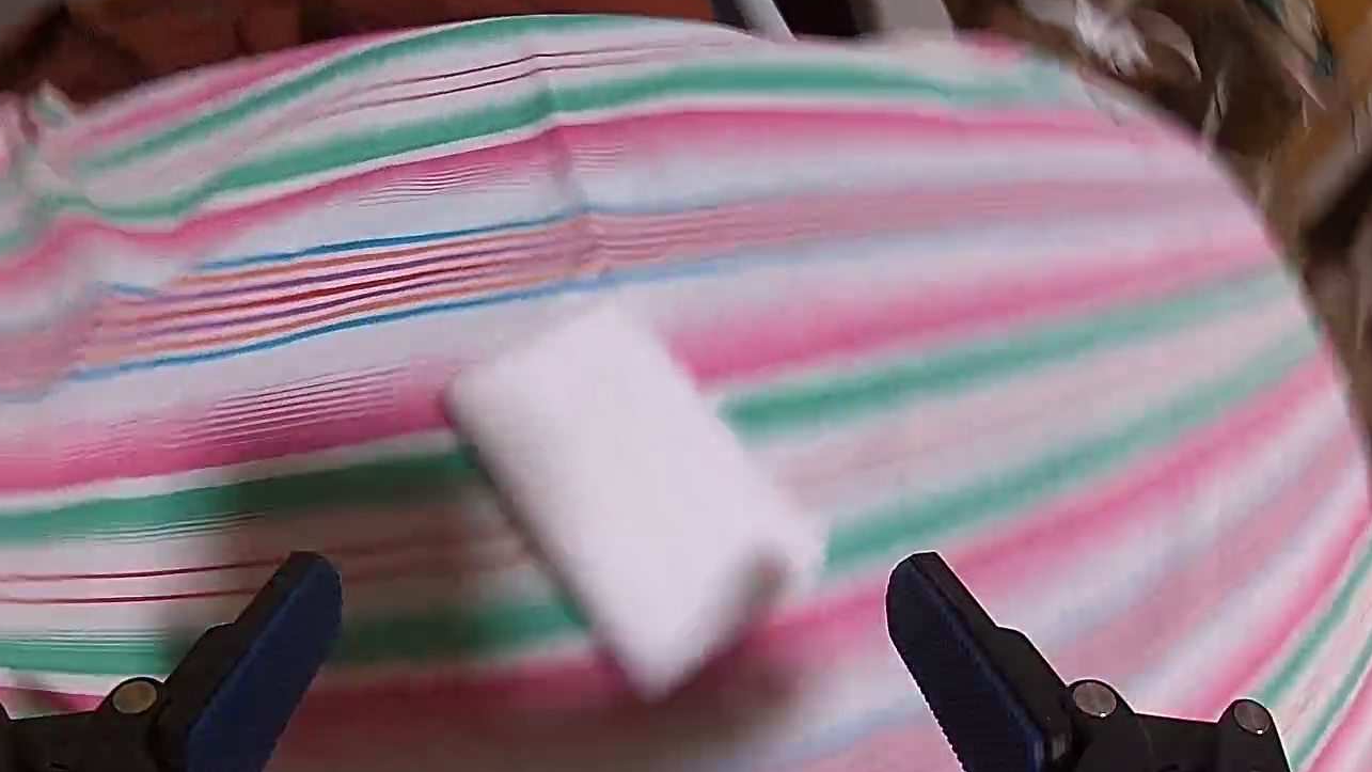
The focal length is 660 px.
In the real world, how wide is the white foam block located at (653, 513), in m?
Looks like 0.058 meters.
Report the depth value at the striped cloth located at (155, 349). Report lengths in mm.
I'd estimate 187 millimeters.
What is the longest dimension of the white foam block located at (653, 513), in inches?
It's 3.7 inches long.
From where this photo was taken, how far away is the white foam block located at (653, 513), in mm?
161 millimeters from the camera.
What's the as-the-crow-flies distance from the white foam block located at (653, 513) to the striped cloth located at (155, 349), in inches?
About 6.9 inches apart.
